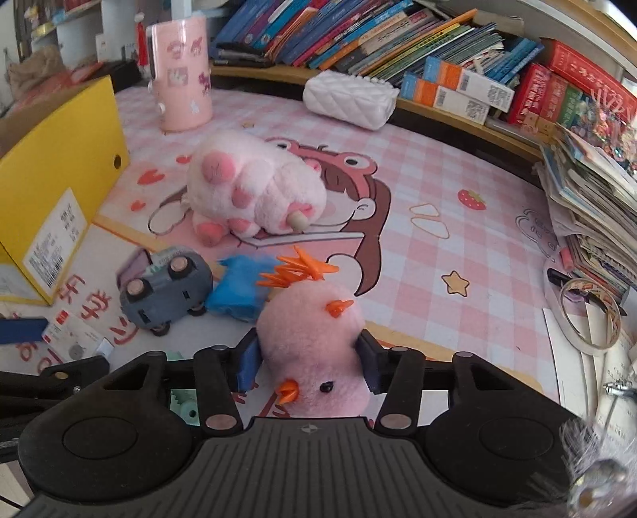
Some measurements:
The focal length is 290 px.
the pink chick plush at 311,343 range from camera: 5 inches
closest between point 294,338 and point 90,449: Point 90,449
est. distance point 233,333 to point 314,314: 3 inches
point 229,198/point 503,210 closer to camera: Point 229,198
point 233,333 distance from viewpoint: 7 inches
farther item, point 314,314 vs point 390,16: Point 390,16
